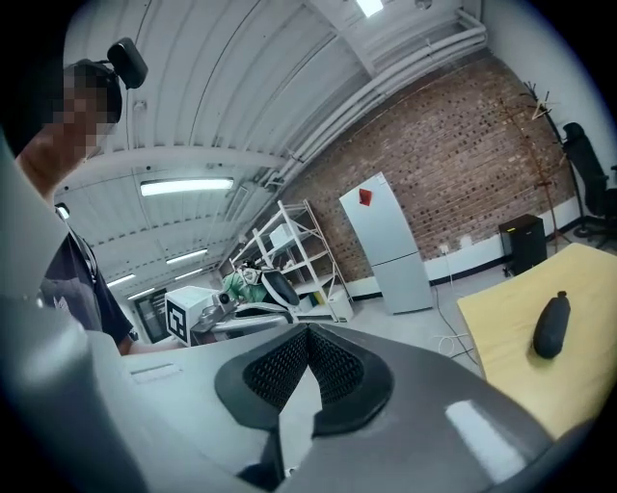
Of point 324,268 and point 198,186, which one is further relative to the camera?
point 324,268

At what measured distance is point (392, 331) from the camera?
4.143ft

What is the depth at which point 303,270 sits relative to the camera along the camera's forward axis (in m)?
2.975

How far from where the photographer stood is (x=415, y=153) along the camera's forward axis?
4.398ft

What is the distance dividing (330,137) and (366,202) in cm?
120.8

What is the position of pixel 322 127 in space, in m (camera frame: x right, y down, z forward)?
(0.167, -1.548, 1.531)

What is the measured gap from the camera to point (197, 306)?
17.3 centimetres

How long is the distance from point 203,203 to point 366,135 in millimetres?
2995

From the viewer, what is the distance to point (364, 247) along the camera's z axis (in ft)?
4.939

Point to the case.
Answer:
(551,324)

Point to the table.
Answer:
[500,346]

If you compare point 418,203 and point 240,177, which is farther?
point 240,177

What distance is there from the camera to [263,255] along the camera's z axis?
2646mm

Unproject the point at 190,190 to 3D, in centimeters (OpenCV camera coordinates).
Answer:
(-151.6, -76.0, 148.7)

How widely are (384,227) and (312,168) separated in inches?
63.66

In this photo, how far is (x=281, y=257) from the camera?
10.126 ft

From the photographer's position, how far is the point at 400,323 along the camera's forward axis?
1314mm

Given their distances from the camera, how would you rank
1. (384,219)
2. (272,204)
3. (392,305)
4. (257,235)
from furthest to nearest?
(272,204) > (257,235) > (392,305) > (384,219)

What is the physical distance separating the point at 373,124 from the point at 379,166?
597 mm
